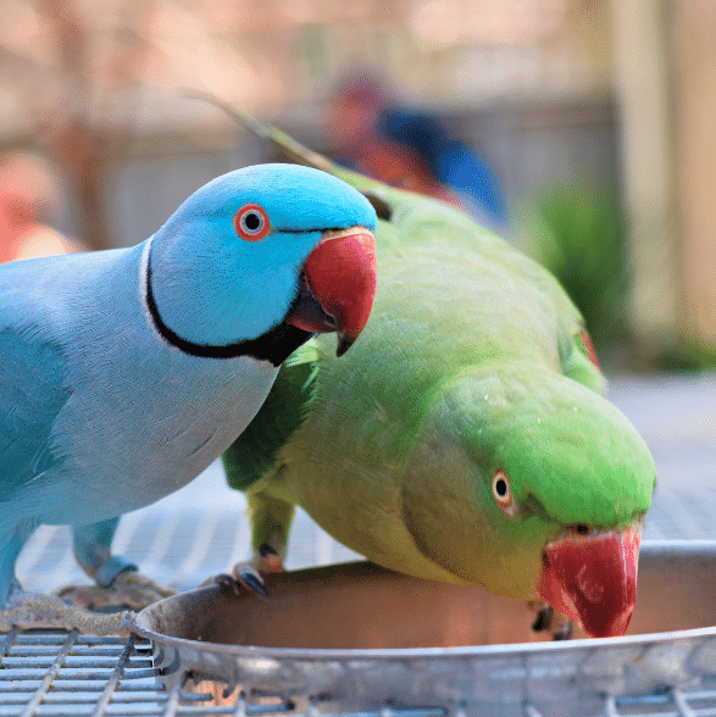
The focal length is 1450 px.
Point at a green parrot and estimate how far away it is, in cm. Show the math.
Position in the image: (456, 427)
Edges: (215, 101), (628, 621)
Apparent size = sqrt((628 - 215)^2 + (621 - 101)^2) = 664 px
Actual size: about 16.0 cm
Distance from the camera = focal length * actual size / apparent size = 1450 * 16.0 / 664 = 34.9 cm
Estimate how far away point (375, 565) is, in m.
0.366
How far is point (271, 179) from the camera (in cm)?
31.9
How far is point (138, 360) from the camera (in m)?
0.335
